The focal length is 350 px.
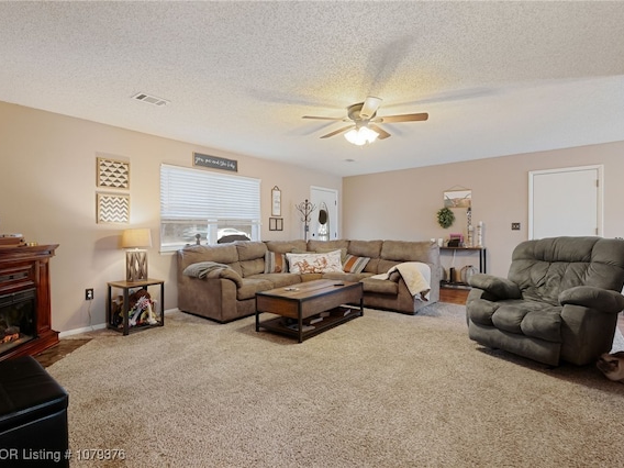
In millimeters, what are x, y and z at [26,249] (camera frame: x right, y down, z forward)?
(-2464, 138, 2975)

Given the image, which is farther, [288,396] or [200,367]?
[200,367]

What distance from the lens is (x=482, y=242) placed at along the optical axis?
615 cm

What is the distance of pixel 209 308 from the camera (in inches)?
163

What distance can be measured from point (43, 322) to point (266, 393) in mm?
2393

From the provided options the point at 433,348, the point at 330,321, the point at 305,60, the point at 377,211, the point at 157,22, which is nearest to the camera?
the point at 157,22

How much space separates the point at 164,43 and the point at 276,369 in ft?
8.15

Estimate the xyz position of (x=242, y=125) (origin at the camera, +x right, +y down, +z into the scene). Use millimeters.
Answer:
(-822, -1273, 4093)

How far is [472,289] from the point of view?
11.1 feet

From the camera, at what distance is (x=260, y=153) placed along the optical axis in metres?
5.58

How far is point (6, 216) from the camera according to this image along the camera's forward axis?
10.8 feet

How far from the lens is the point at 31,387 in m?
1.47

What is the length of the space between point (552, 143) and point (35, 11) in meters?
5.96

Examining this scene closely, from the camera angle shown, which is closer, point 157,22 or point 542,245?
point 157,22

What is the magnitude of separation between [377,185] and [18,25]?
20.6ft

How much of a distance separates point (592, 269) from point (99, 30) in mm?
4142

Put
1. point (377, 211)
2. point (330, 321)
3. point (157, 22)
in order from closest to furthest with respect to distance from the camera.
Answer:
point (157, 22)
point (330, 321)
point (377, 211)

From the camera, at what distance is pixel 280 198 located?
252 inches

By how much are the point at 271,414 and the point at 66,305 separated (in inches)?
113

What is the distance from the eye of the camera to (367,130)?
11.0 ft

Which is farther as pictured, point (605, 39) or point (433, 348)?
point (433, 348)

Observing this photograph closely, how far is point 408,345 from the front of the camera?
131 inches

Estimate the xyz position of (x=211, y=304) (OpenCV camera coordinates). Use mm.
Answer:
(-1194, 842, 4122)
